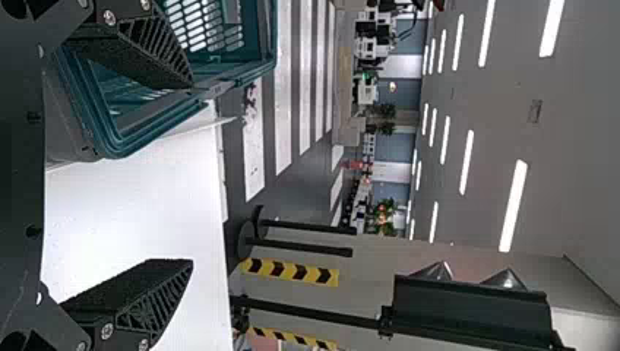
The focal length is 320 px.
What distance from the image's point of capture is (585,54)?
2714 millimetres

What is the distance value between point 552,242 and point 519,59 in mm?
2428

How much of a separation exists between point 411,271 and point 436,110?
331.14 inches

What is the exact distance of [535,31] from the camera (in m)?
3.67

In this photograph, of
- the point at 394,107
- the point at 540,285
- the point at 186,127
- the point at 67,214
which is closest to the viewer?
the point at 67,214

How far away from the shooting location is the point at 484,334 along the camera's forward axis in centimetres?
151.5

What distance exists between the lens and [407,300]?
161.1 cm

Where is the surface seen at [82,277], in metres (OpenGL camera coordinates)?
(-0.243, -0.110, -0.335)

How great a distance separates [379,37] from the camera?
8.95 meters

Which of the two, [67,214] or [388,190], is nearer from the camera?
[67,214]

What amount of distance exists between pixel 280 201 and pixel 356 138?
3605 mm

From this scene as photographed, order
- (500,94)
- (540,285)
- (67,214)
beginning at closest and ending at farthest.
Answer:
(67,214)
(540,285)
(500,94)

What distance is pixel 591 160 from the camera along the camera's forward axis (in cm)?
252.7

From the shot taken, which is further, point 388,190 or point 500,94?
point 388,190

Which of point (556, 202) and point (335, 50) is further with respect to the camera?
point (335, 50)

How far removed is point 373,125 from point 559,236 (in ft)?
37.61

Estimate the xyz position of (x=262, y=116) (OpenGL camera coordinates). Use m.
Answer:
(-0.421, 0.510, -2.798)

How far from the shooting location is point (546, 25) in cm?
341.1

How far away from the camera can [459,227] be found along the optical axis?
6164 mm

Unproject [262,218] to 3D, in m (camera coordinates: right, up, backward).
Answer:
(-0.441, -0.413, -2.937)

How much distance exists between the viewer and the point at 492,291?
5.076ft

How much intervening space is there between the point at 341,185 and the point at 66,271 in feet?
27.99

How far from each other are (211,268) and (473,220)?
5.69 meters
